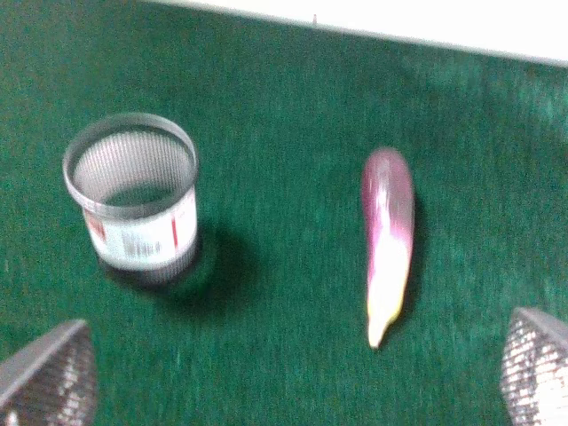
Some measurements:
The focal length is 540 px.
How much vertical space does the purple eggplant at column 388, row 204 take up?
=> 4.4 cm
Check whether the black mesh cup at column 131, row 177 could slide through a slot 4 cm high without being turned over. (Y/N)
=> N
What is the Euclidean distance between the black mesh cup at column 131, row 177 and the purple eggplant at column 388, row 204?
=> 20.8 cm
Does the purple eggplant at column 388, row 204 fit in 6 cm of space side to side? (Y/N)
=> Y
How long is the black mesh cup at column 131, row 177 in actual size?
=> 12.3 cm
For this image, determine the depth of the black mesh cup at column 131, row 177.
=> 43.2 cm
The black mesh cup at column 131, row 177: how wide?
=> 7.9 cm
